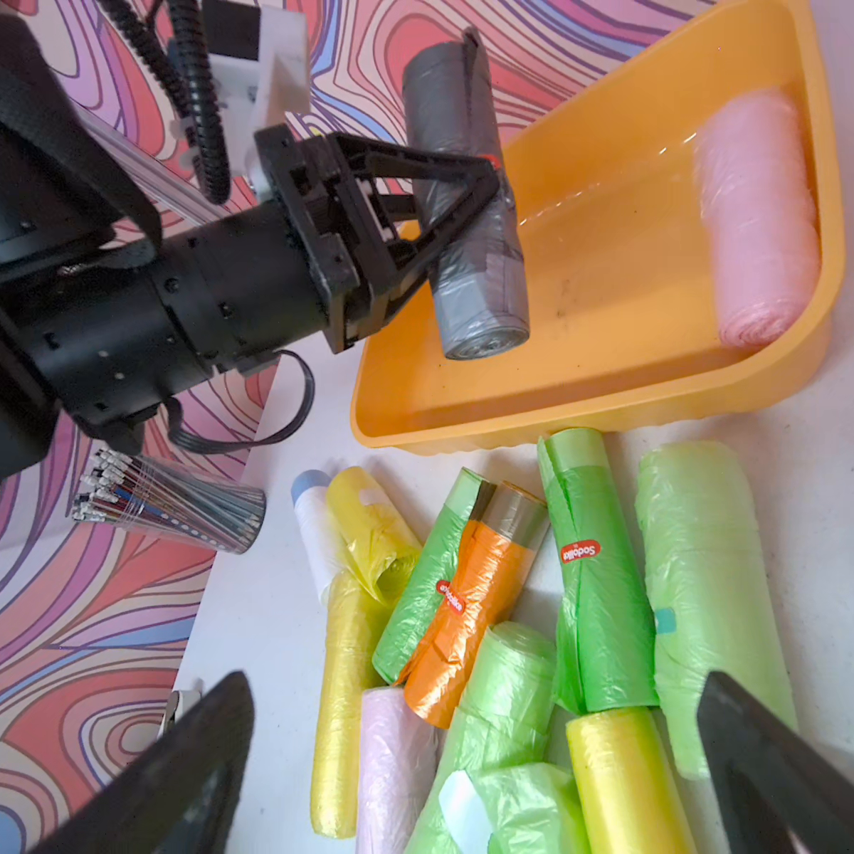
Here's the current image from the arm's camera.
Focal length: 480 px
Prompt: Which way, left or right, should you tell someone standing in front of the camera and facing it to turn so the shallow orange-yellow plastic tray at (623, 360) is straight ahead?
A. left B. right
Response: A. left

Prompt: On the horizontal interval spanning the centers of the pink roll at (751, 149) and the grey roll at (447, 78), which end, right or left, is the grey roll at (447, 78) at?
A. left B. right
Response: A. left

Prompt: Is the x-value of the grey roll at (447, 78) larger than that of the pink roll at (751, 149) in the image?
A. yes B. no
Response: B. no

